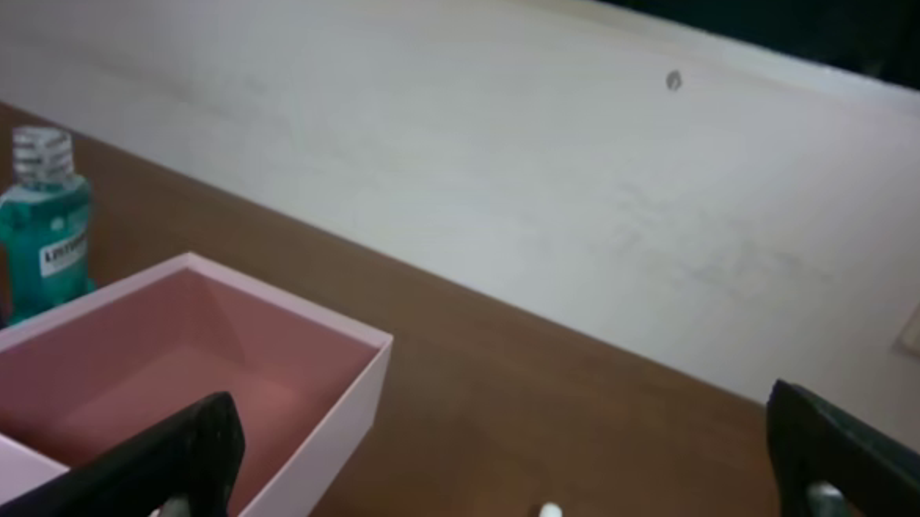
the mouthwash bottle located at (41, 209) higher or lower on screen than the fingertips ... higher
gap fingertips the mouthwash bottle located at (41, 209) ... 16.4 inches
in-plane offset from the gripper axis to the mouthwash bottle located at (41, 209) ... left 12.5 inches, then down 2.5 inches
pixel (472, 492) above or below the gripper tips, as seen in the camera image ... below
